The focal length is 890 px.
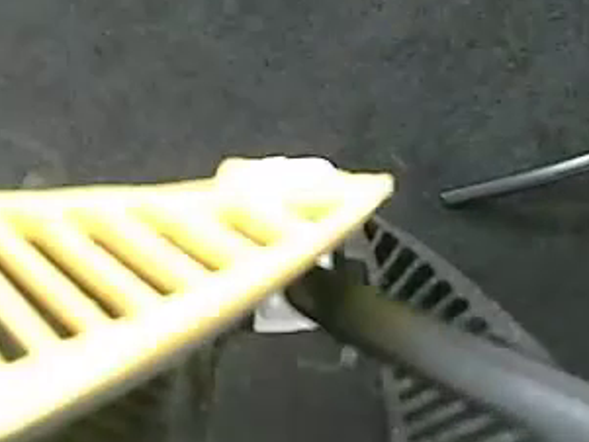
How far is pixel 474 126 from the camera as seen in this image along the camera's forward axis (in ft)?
0.82

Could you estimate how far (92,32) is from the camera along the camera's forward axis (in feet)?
0.87

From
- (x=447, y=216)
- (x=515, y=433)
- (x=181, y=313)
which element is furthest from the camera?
(x=447, y=216)

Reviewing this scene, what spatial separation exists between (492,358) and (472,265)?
6.05 inches

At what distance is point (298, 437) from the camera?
0.24 meters

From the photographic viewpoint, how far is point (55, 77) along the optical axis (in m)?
0.26

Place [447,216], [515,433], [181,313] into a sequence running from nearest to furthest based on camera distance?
[181,313] < [515,433] < [447,216]

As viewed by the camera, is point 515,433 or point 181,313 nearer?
point 181,313

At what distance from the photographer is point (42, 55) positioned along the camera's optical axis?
265 millimetres

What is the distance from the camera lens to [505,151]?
0.25 m

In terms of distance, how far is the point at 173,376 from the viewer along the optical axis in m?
0.10

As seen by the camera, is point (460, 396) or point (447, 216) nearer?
point (460, 396)

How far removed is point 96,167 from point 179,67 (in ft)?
0.12

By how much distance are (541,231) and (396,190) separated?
0.135 ft

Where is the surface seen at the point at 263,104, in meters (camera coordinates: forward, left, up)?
(0.257, 0.009, 0.034)

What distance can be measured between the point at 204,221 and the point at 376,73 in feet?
0.63

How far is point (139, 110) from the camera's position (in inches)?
10.22

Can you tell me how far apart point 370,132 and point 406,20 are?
0.04 metres

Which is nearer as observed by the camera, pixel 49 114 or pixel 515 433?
pixel 515 433

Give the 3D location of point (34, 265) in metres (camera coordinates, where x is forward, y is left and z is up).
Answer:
(0.067, 0.019, -0.003)

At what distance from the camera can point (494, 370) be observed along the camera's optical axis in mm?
92

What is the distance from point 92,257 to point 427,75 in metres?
0.20

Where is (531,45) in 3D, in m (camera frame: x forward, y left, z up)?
(0.253, -0.069, 0.051)
